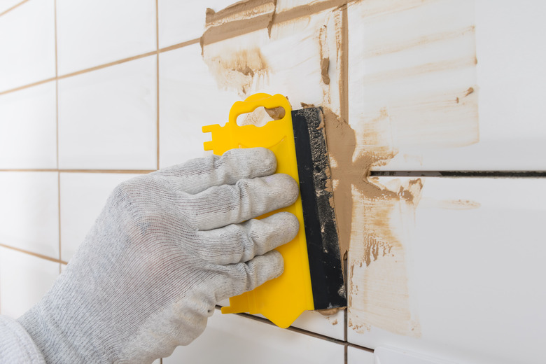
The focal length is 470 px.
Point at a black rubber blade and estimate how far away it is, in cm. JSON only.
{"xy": [318, 208], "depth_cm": 29.4}
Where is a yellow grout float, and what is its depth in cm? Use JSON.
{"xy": [309, 209], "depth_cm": 29.5}
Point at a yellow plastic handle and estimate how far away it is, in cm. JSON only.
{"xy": [295, 253], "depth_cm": 29.5}
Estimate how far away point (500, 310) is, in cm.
24.3
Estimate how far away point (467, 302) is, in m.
0.252
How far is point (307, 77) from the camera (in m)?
0.302
